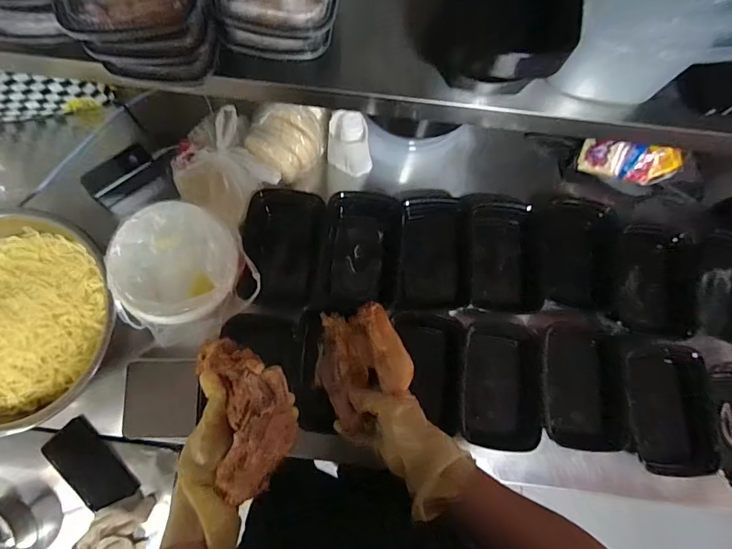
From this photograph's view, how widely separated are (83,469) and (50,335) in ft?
0.80

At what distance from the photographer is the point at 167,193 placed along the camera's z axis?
2.868ft

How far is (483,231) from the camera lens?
822mm

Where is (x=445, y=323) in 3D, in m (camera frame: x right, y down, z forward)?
(0.141, 0.090, 0.799)

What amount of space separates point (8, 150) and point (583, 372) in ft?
4.10

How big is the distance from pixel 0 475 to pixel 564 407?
3.327 feet

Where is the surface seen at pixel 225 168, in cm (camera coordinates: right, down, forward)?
(-25.3, -18.8, 74.1)

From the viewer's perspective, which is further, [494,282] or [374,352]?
[494,282]

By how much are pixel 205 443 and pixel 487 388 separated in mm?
490

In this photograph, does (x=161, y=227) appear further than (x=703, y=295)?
No

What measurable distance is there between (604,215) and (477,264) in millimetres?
272

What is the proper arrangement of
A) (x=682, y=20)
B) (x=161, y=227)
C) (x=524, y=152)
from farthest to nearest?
1. (x=524, y=152)
2. (x=161, y=227)
3. (x=682, y=20)

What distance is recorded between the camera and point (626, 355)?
2.708ft

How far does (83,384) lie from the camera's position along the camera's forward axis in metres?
0.64

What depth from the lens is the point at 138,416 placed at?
696 millimetres

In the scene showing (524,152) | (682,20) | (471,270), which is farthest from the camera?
(524,152)

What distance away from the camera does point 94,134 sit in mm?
853

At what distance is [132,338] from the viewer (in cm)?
82.9

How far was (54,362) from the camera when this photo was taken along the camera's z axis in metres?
0.68

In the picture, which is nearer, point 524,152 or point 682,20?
point 682,20

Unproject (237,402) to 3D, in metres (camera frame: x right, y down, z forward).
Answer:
(-0.161, 0.158, 0.516)

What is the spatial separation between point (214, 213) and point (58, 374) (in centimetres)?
38.0

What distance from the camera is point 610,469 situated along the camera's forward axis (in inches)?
31.25
